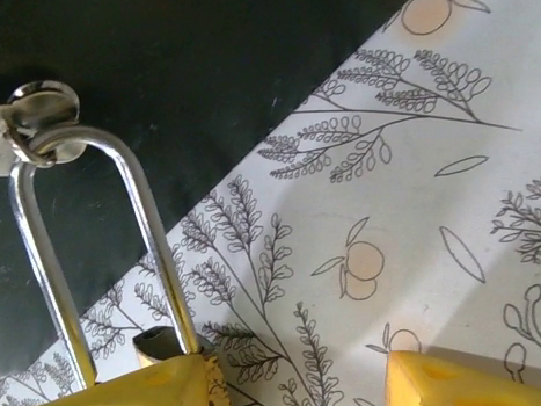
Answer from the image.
point (484, 35) / point (365, 151) distance (centimetres) = 3.6
point (484, 35) depth (centimetres) = 9.7
point (472, 73)/point (63, 230) closer to camera = point (472, 73)
camera depth of point (335, 8) (centimetres) = 10.1
depth at point (365, 151) (centimetres) = 10.9
less depth (point (194, 249) vs point (451, 101)) = point (451, 101)
